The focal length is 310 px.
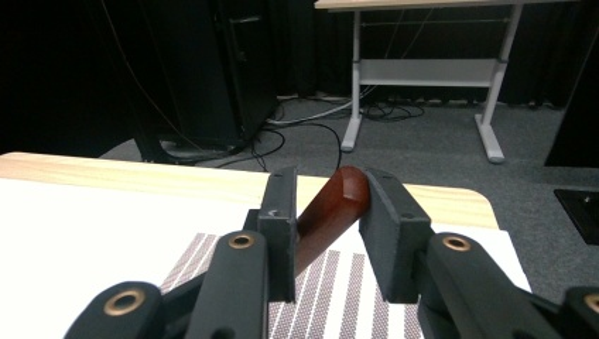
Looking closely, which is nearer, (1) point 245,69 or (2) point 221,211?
(2) point 221,211

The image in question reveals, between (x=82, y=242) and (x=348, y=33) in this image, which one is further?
(x=348, y=33)

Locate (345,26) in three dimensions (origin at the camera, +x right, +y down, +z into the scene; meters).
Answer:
(0.304, -0.939, 2.007)

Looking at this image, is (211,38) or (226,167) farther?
(226,167)

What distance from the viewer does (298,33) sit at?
2.060 meters

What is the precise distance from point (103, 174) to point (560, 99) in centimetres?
256.7

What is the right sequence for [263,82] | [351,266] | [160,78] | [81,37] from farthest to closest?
[263,82], [160,78], [81,37], [351,266]

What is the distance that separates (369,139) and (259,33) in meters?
0.872

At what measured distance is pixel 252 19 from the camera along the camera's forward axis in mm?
1455

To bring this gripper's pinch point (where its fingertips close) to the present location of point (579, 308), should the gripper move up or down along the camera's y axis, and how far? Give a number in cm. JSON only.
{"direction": "down", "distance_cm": 1.8}

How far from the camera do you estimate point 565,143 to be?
1190mm

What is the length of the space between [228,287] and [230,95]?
154.9 centimetres

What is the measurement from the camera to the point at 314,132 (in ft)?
6.395

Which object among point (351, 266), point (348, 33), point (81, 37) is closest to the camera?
point (351, 266)

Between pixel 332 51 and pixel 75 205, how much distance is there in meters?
2.013

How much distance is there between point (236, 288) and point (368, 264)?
239mm

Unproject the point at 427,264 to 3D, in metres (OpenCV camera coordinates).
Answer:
(0.029, 0.021, 0.068)

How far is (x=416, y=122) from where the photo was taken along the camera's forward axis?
1.973 metres

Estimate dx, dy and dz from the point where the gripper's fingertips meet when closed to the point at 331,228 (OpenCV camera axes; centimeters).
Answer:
(0.1, 1.2, -1.7)

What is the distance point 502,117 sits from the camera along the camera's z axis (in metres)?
1.951

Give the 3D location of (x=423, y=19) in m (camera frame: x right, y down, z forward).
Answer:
(0.725, -0.879, 1.784)

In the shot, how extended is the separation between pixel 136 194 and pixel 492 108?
75.02 inches

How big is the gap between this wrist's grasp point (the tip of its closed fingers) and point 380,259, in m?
0.037

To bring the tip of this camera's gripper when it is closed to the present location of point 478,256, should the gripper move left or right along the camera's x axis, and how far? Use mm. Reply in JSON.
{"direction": "right", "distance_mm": 28}

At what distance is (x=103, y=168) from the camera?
1.578 feet

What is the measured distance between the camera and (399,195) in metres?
0.084

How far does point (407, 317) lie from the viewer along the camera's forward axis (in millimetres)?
232
